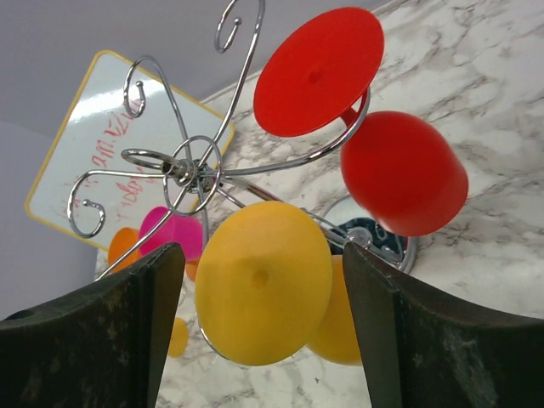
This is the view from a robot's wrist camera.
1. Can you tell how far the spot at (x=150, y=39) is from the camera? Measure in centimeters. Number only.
60.7
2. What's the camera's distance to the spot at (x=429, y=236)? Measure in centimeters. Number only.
43.0
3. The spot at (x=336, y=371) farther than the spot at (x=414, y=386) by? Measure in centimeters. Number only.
38.4
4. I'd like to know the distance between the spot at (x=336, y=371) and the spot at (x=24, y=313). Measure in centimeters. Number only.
45.5
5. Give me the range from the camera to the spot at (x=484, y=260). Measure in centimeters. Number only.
38.9
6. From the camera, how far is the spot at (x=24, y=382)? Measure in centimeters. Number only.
5.8
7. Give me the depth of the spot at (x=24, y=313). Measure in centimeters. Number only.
7.6
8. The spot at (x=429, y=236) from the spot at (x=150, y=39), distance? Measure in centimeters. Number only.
58.0
